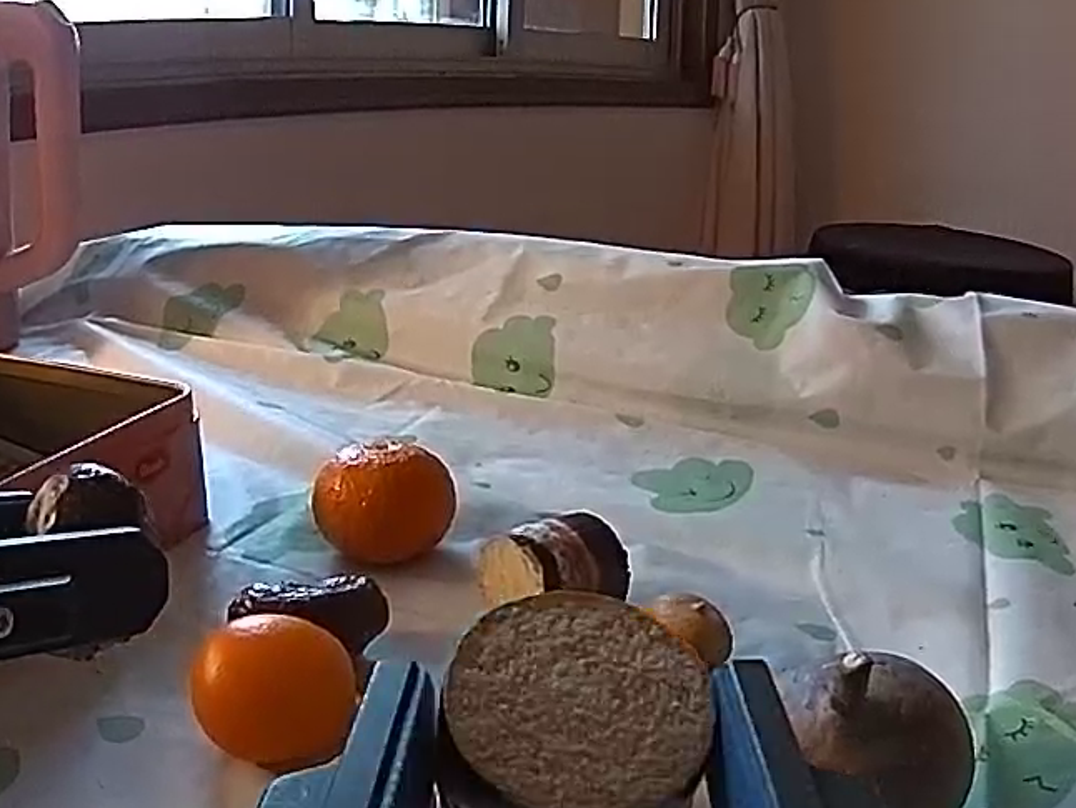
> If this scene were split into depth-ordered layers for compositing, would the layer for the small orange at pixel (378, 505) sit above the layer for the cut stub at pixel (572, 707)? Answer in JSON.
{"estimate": "no"}
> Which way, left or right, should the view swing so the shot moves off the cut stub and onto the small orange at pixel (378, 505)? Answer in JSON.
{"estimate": "left"}
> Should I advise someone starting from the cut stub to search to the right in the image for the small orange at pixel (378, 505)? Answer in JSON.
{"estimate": "no"}
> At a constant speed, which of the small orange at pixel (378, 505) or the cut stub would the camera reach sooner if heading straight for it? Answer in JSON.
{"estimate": "the cut stub"}
